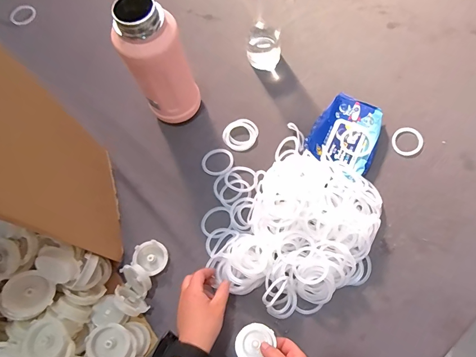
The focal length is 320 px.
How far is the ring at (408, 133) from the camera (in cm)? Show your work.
Opposite edges: (390, 142), (424, 142)
Actual span ~ 6.4 cm
Span in pixels = 424 - 390 = 34 px
Distance = focal length * actual span / span in pixels = 320 * 6.4 / 34 = 60.2 cm
